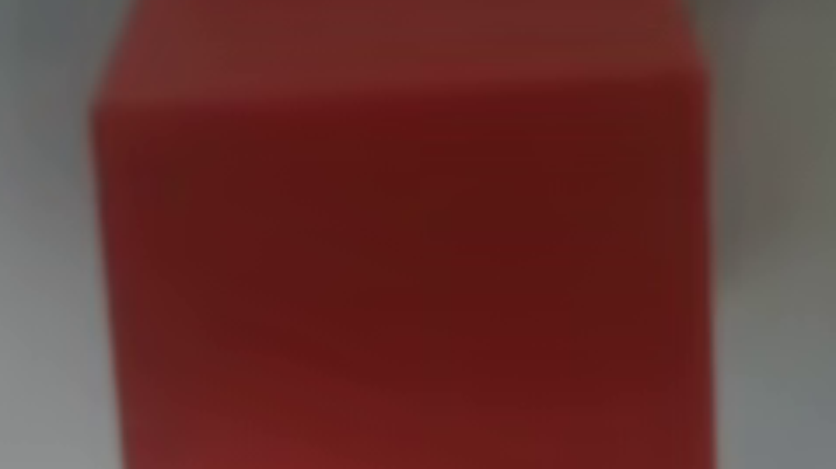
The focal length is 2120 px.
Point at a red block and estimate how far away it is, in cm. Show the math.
Location: (404, 152)
Opposite edges: (111, 288), (708, 251)
Apparent span = √((708 - 111)² + (288 - 251)²) = 598 px
True span ≈ 3.8 cm
Distance = focal length × true span / apparent span = 2120 × 3.8 / 598 = 13.5 cm
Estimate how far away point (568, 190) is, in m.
0.14
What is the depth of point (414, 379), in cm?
13.8
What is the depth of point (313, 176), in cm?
13.5
